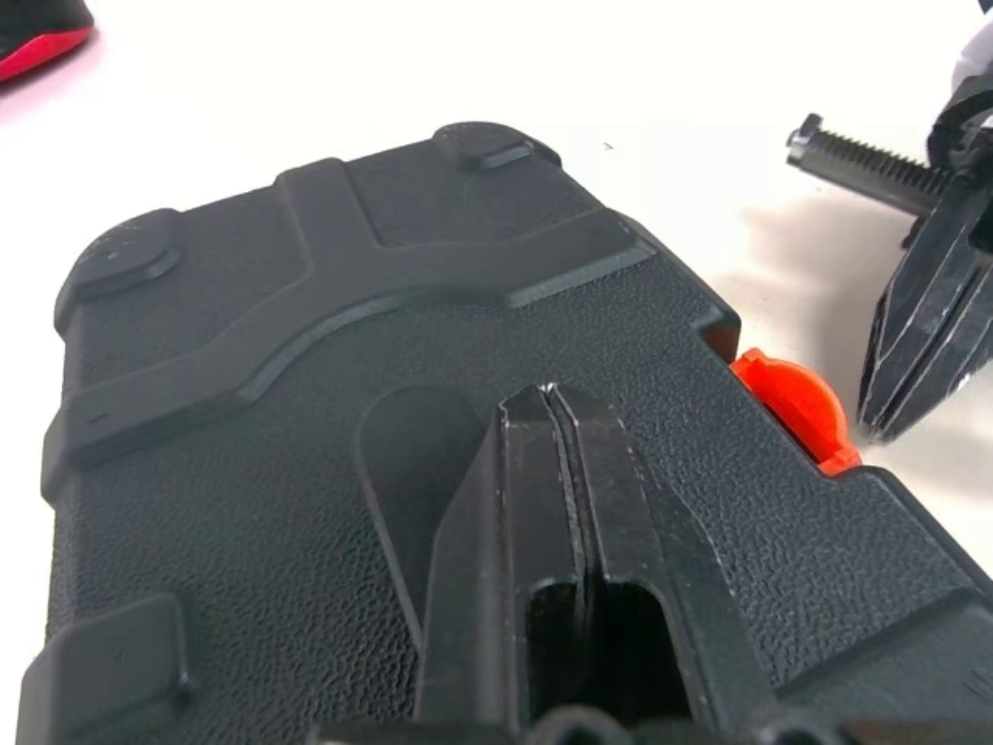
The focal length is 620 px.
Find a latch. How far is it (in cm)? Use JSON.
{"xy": [792, 408], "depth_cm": 10.8}
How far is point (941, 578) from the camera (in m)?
0.089
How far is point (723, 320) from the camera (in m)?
0.122
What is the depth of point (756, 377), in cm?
11.4
